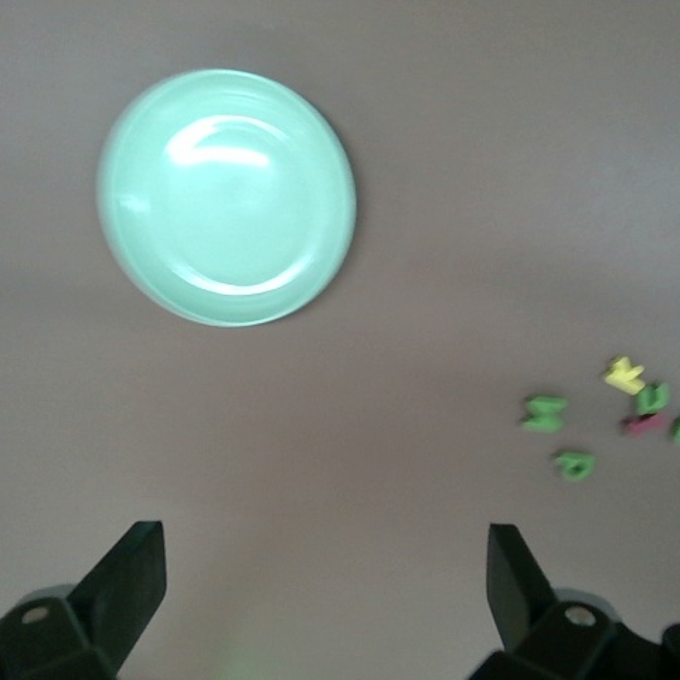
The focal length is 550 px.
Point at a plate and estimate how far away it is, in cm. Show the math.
Position in the image: (228, 190)
Edges: (98, 197), (354, 197)
Apparent size = 354 − 98 = 256 px
Actual size ≈ 20.6 cm
Distance = focal length × actual size ÷ apparent size = 550 × 20.6 ÷ 256 = 44.3 cm
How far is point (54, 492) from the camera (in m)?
0.537
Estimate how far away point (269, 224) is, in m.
0.461
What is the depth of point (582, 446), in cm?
51.8
